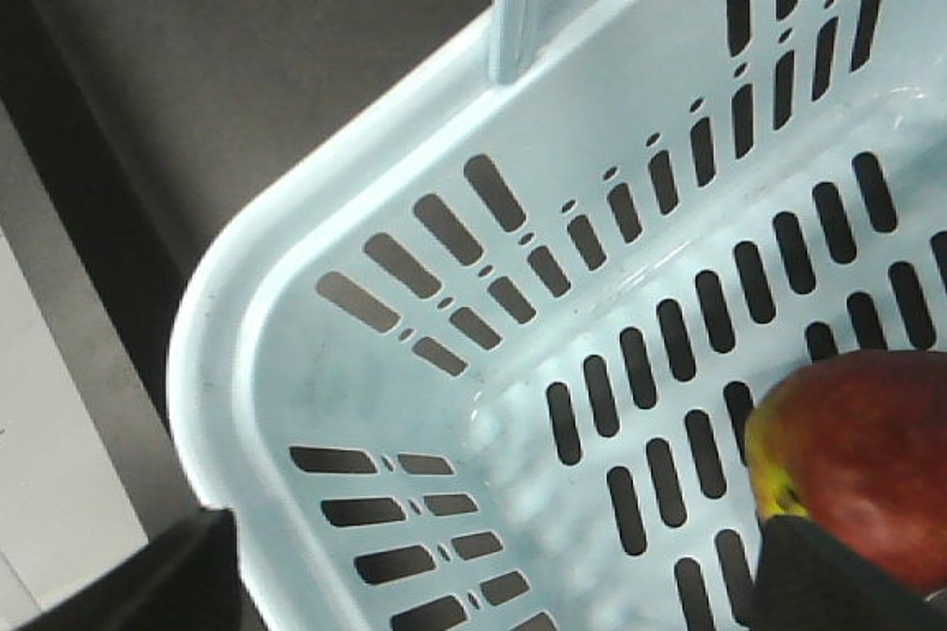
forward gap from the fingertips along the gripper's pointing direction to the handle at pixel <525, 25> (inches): 3.2
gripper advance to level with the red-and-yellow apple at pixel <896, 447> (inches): 4.0
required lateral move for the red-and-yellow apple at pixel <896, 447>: right
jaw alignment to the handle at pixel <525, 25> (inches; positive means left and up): (-0.2, +3.0)
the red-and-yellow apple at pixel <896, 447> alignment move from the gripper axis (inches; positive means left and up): (-4.3, -1.2)
